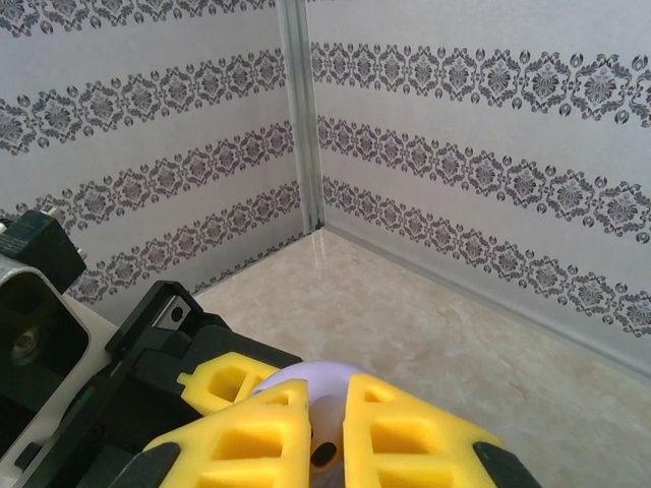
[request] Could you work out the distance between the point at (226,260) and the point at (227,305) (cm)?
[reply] ~16.1 cm
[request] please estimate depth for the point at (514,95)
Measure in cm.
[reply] ~52.0 cm
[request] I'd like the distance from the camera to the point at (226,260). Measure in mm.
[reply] ~844 mm
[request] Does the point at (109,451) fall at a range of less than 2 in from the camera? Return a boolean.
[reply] false
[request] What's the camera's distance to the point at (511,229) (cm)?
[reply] ~60.3 cm
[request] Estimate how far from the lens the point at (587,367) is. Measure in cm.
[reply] ~53.5 cm
